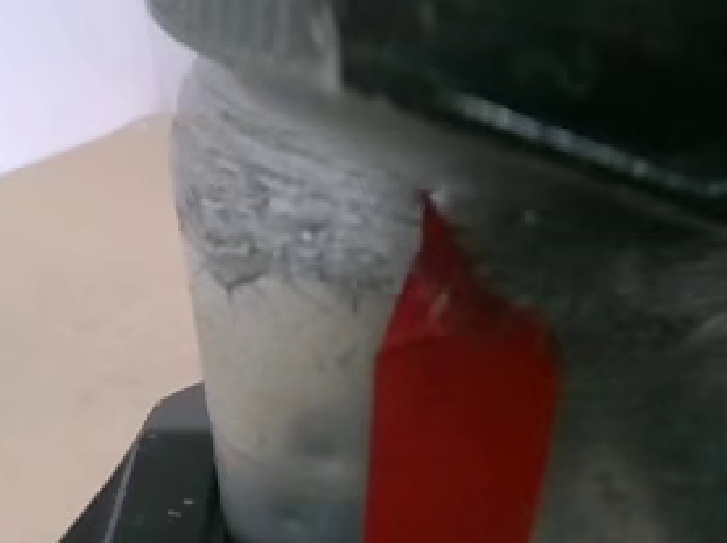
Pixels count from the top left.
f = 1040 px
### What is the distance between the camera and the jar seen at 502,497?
5.6 centimetres

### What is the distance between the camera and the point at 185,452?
7.2 centimetres

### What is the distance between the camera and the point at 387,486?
5.7 centimetres

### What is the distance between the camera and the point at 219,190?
5.8 centimetres

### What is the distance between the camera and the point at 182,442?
7.3 centimetres

